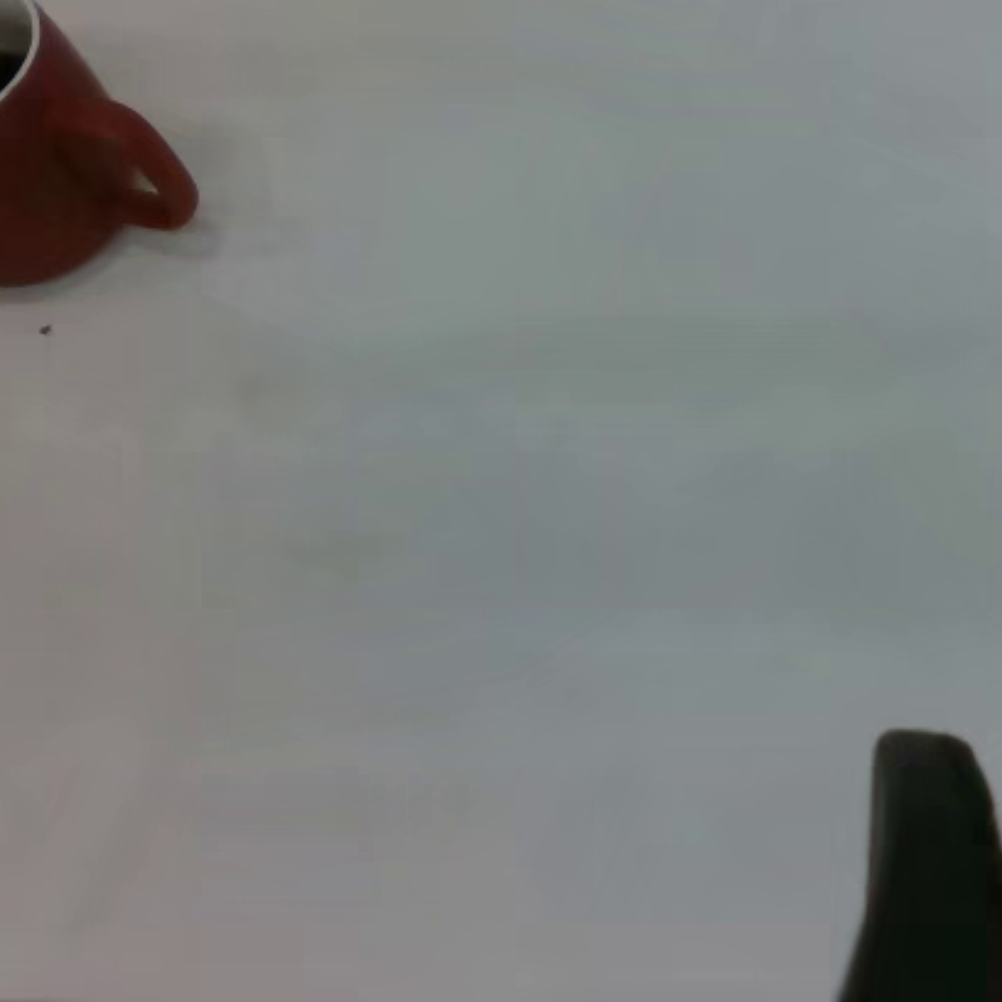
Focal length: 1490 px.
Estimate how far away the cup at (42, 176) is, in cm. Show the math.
Actual span ~ 10.2 cm
Opposite edges: (42, 13), (42, 281)
Apparent span = 281 - 13 = 268 px
Depth = focal length * actual span / apparent span = 1490 * 10.2 / 268 = 56.7 cm
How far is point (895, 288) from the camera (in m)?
0.57
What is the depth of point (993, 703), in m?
0.49
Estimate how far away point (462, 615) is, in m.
0.51
